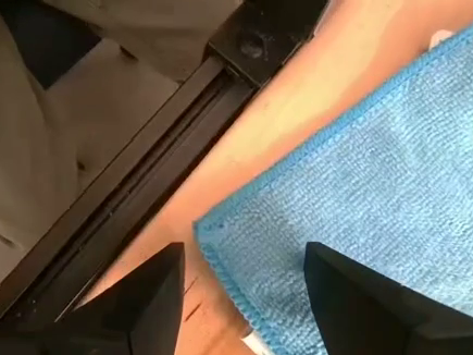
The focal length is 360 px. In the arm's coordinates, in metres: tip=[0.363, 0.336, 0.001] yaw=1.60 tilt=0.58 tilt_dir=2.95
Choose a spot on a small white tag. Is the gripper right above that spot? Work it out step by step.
Small white tag: at (265, 351)
Spot straight below the gripper: (248, 257)
Offset right in the picture ≈ 0.005 m
Offset up in the picture ≈ -0.027 m
Picture right, in the arm's axes = (cos(yaw), sin(yaw)) = (cos(1.60), sin(1.60)) = (-0.029, 1.000)
Picture up, in the arm's axes = (-sin(yaw), cos(yaw)) = (-1.000, -0.029)
Move = offset right * picture right + offset up * picture up = 0.005 * (-0.029, 1.000) + (-0.027) * (-1.000, -0.029) = (0.027, 0.006) m
New position = tip + move = (0.363, 0.336) + (0.027, 0.006) = (0.390, 0.342) m
Distance to move = sqrt(0.027^2 + 0.006^2) = 0.028 m
Lined up (within 0.02 m)? 0.028 >= 0.02, so no
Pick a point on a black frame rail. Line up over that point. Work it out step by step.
Black frame rail: at (133, 186)
Spot straight below the gripper: (248, 257)
Offset right in the picture ≈ -0.036 m
Offset up in the picture ≈ 0.021 m
Picture right, in the arm's axes = (cos(yaw), sin(yaw)) = (cos(1.60), sin(1.60)) = (-0.029, 1.000)
Picture up, in the arm's axes = (-sin(yaw), cos(yaw)) = (-1.000, -0.029)
Move = offset right * picture right + offset up * picture up = -0.036 * (-0.029, 1.000) + 0.021 * (-1.000, -0.029) = (-0.020, -0.037) m
New position = tip + move = (0.363, 0.336) + (-0.020, -0.037) = (0.343, 0.299) m
Distance to move = sqrt((-0.020)^2 + (-0.037)^2) = 0.042 m
Lined up to begin with (within 0.02 m)? 0.042 >= 0.02, so no
